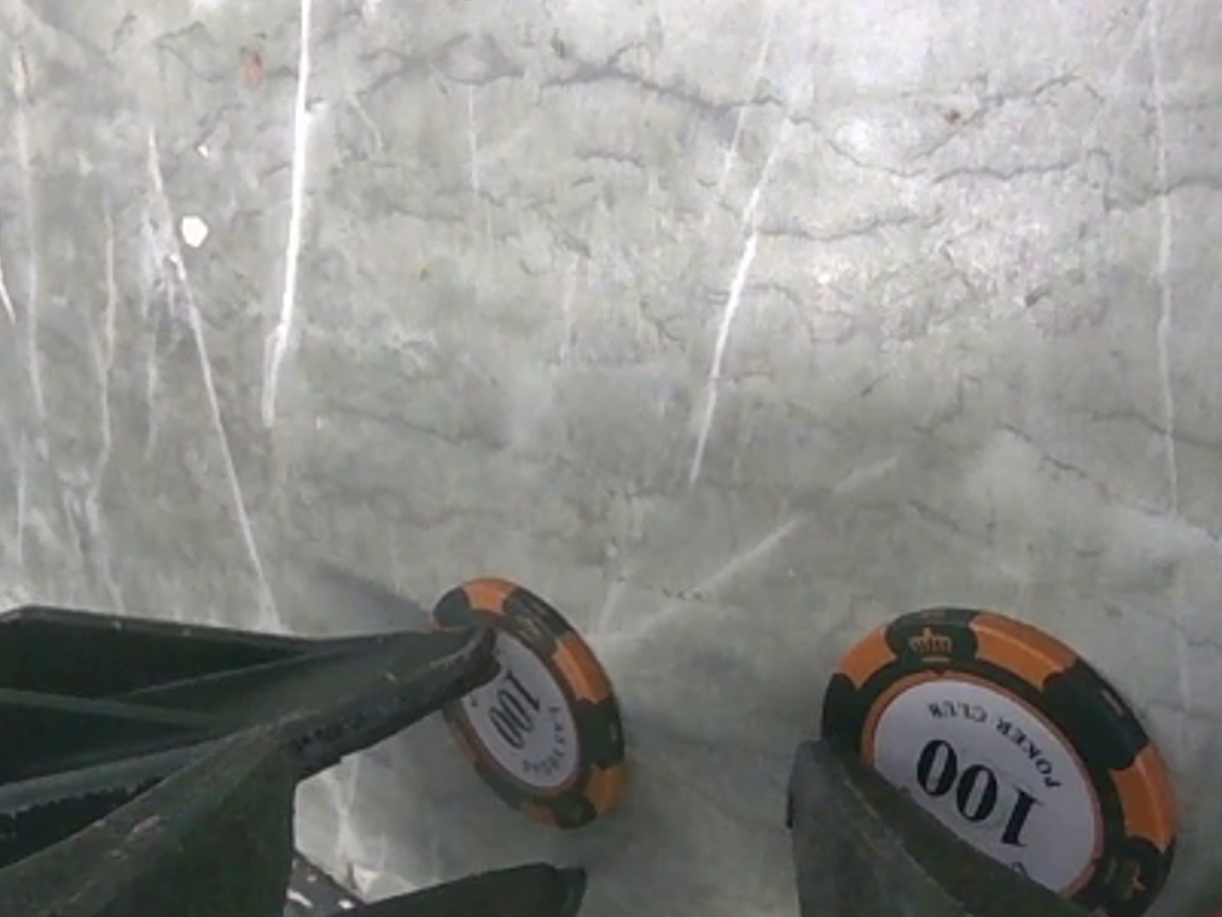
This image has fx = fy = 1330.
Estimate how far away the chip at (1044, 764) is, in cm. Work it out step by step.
True span ≈ 3.7 cm
Opposite edges: (872, 634), (1171, 860)
Apparent span = √((1171 − 872)² + (860 − 634)²) = 375 px
Depth = focal length × true span ÷ apparent span = 1330 × 3.7 ÷ 375 = 13.1 cm
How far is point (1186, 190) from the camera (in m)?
0.104
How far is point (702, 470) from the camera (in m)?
0.154
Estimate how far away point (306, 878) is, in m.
0.286
